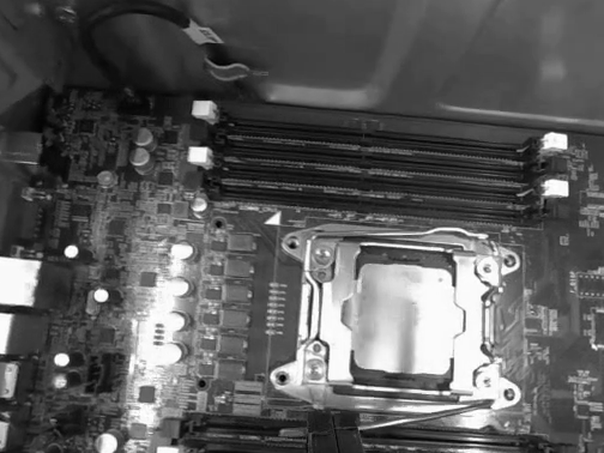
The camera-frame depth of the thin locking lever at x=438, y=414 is 7 inches.
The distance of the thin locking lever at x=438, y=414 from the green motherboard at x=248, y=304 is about 3 inches.
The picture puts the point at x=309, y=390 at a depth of 7 inches.
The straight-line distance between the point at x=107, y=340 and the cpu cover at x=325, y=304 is 4 inches.
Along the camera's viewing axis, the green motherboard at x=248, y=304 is 8 inches out.
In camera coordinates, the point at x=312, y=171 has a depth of 8 inches.
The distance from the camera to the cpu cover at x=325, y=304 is 8 inches.
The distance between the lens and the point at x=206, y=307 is 8 inches.
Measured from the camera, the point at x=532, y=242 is 8 inches away.
